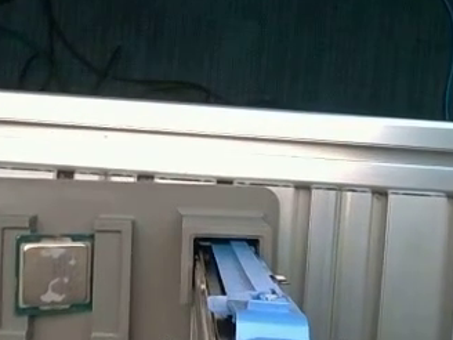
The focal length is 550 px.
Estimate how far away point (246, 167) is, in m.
0.276
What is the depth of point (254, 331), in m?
0.124
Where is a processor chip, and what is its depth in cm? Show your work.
Pixel: (54, 264)
Opposite edges: (54, 237), (54, 311)
Span in the image = 311 - 237 = 74 px
Physical span ≈ 3.5 cm
Distance = focal length * physical span / span in the image = 550 * 3.5 / 74 = 26.0 cm
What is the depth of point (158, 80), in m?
1.088
